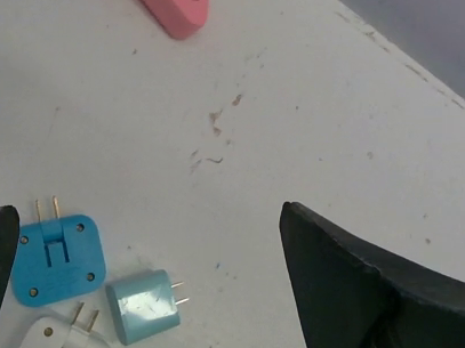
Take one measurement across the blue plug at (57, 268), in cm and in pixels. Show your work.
Actual size ≈ 5.6 cm
Endpoints: (44, 220), (66, 298)
Size in the image = √((66 − 44)² + (298 − 220)²) = 81 px
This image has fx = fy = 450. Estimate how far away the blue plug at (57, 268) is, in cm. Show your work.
Depth = focal length × actual size ÷ size in the image = 450 × 5.6 ÷ 81 = 31.1 cm
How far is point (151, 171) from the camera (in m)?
0.372
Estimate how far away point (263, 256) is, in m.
0.387
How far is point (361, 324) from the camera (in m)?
0.088
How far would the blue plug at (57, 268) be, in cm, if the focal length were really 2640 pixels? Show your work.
Depth = focal length × actual size ÷ size in the image = 2640 × 5.6 ÷ 81 = 182.5 cm
